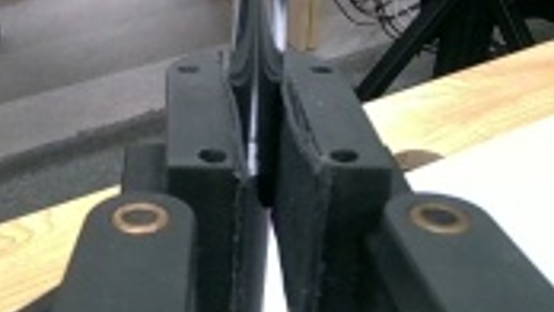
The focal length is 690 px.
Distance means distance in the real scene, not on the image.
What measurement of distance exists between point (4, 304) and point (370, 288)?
334mm

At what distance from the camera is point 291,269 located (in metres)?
0.09

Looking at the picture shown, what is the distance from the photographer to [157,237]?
68 millimetres

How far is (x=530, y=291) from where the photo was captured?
0.217 ft

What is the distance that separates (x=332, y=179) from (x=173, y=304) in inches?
1.06

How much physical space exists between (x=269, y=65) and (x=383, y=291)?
1.48 inches

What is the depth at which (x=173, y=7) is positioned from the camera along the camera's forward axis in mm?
2008

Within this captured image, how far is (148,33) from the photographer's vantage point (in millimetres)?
1885

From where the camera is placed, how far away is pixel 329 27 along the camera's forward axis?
188.1cm

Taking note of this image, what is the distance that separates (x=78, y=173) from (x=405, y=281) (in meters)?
1.40

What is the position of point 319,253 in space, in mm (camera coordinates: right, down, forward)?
(5, 11, 84)

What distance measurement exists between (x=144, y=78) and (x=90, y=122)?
0.22m

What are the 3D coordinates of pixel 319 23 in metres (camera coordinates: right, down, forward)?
(0.110, -0.351, 1.835)

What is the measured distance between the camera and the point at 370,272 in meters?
0.08

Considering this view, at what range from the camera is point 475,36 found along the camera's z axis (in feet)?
5.13

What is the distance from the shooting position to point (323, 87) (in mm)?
98

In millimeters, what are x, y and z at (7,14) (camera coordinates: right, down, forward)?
(-796, -415, 1931)
